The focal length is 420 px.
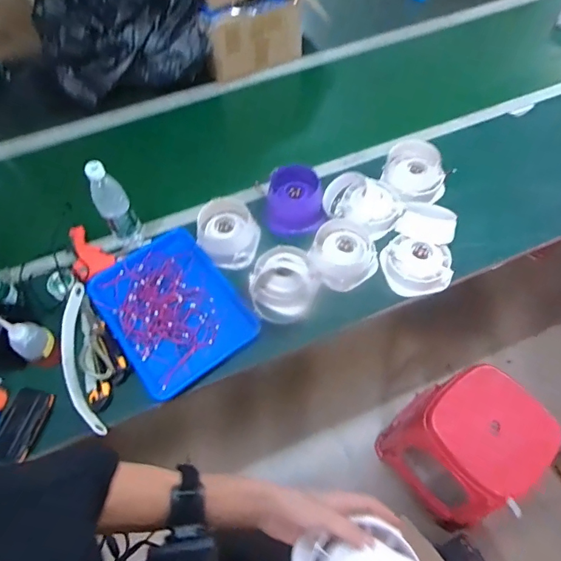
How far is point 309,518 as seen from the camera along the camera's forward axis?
459 millimetres

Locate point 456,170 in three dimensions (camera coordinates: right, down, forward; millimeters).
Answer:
(447, -279, 1062)

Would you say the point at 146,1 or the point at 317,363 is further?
the point at 317,363

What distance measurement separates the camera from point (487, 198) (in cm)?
102.5

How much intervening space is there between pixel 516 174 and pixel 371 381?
85.0 cm

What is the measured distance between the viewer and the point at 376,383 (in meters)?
1.549

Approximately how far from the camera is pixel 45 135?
3.868 feet

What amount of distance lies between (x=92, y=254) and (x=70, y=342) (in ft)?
0.693

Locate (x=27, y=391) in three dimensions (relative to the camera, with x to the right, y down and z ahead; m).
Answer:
(-0.481, 0.212, 0.801)

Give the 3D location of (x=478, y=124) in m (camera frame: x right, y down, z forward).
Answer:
(0.534, -0.421, 1.130)

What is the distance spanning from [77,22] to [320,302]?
0.958 meters

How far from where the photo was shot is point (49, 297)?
2.973 ft

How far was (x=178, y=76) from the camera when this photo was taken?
1.175 metres

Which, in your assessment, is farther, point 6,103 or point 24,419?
point 6,103

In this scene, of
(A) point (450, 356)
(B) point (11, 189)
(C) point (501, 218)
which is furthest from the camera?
(A) point (450, 356)

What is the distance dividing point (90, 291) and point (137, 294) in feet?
0.324

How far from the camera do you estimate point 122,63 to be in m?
1.138

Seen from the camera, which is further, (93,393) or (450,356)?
(450,356)

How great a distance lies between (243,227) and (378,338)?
0.820m

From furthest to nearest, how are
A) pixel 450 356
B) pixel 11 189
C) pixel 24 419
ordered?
1. pixel 450 356
2. pixel 11 189
3. pixel 24 419

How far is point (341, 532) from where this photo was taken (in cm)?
44.9

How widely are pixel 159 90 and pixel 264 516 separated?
1.147 meters

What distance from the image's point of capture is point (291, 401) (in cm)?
157.0
